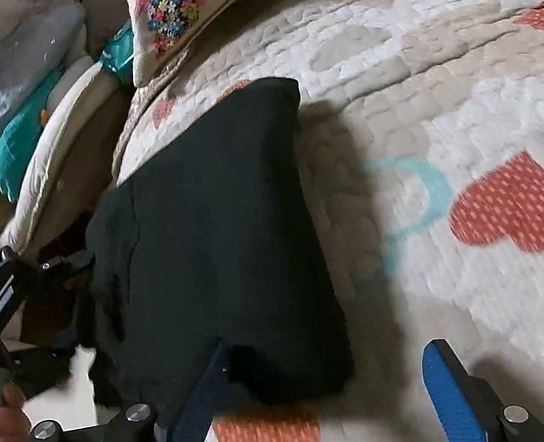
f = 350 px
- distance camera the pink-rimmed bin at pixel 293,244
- Not visible
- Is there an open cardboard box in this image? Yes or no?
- No
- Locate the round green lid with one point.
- Not in this picture
- Can you see the black pants? Yes or no?
- Yes
- Give me the range from the camera to the surface at 235,241.
- 14.8 centimetres
